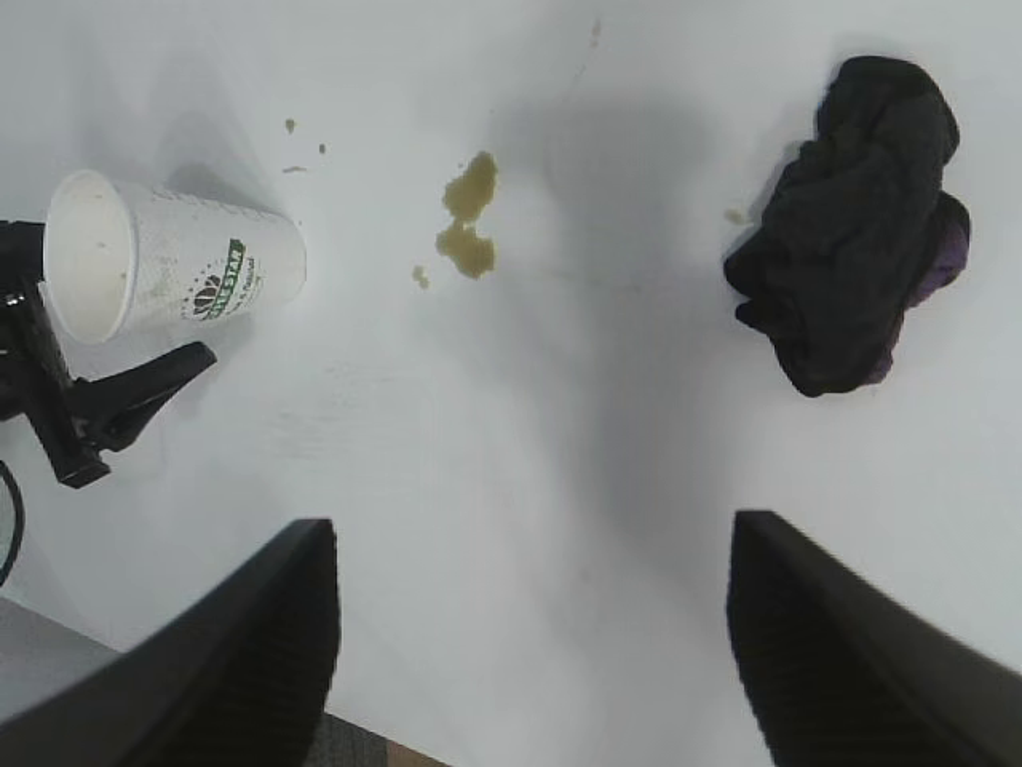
In reality, the rag seen at column 847, row 224 is 0.066 meters wide.
Between the stain seen at column 467, row 216 and the rag seen at column 847, row 224, the one more in the foreground is the rag.
Going straight from the stain seen at column 467, row 216 to the rag seen at column 847, row 224 covers 0.198 meters.
